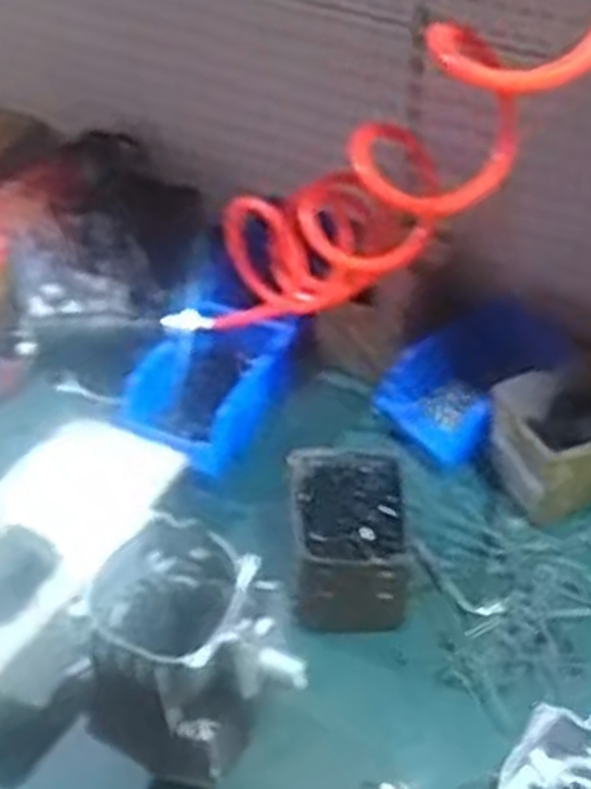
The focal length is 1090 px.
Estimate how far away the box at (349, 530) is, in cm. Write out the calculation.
Opposite edges: (344, 449), (353, 633)
Physical size ≈ 16.5 cm
Size in the image = √((353 - 344)² + (633 - 449)²) = 184 px
Depth = focal length × physical size / size in the image = 1090 × 16.5 / 184 = 97.7 cm
